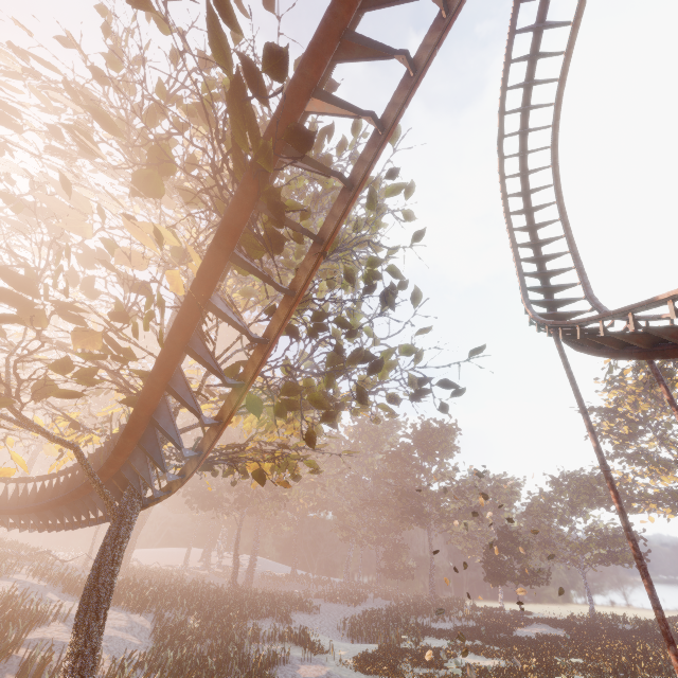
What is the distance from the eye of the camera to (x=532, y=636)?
1140 inches

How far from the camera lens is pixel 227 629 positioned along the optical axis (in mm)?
24609

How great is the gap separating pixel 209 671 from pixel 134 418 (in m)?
18.5

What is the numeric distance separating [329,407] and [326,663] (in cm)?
2303

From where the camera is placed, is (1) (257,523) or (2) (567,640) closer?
(2) (567,640)

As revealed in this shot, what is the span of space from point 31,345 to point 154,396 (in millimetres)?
39037

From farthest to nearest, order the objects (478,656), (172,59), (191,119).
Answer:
(478,656) > (191,119) > (172,59)

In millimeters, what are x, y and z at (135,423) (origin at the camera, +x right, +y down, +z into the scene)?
(-3889, 1606, 6465)

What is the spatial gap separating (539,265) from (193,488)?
49560 mm

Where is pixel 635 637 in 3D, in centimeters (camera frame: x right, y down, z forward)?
(2648, 2667, 3031)

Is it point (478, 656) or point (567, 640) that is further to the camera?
point (567, 640)

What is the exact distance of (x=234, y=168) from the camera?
5.21m

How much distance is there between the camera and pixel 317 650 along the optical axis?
23.1 metres

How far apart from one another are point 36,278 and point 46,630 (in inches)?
865

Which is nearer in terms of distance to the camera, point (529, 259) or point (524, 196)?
point (529, 259)

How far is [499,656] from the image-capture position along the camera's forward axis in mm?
23375

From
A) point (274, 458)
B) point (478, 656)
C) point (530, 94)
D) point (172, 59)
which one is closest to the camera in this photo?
point (172, 59)

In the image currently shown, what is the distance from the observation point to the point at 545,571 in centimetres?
3812

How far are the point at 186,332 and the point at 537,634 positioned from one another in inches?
1624

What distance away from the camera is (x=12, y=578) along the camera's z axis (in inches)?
942

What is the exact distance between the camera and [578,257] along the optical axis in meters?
13.6

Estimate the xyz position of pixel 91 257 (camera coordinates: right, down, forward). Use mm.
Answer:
(-5590, -1831, 7660)

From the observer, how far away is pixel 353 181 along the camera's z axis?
512 cm
